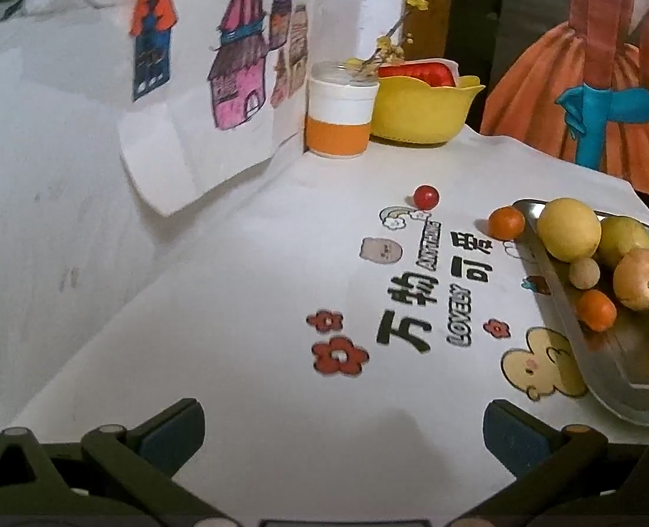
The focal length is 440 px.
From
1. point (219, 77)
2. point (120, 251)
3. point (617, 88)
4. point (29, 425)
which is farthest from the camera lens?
point (617, 88)

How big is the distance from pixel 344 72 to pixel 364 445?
43.1 cm

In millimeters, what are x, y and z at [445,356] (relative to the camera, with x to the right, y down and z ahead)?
(67, 51, 234)

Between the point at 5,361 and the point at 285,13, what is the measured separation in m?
0.346

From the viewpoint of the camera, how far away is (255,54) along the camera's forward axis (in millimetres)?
322

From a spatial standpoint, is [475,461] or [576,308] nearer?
[475,461]

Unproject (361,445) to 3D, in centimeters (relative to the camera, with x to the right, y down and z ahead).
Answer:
(1.6, 8.0, 18.0)

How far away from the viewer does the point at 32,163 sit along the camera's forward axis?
16.6cm

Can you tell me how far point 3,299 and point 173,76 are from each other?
0.167 metres

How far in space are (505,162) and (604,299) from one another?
1.214 feet

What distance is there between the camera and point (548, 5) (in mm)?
715

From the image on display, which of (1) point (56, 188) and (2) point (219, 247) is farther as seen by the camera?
(2) point (219, 247)

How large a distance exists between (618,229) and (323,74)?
0.354m

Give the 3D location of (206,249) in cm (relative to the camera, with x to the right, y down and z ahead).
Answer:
(-8.5, -1.1, 30.8)

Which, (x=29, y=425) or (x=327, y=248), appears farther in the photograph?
(x=327, y=248)

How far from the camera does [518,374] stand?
0.223 m

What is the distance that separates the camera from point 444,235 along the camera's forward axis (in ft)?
1.185

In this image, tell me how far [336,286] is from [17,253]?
0.192 m

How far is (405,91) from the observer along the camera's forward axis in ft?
1.649

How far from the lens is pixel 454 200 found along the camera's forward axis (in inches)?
17.01

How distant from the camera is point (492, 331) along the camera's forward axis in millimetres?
254

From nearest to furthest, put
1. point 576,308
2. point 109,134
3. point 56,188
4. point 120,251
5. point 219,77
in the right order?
point 56,188, point 109,134, point 120,251, point 576,308, point 219,77

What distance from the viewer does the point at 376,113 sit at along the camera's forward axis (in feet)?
1.793
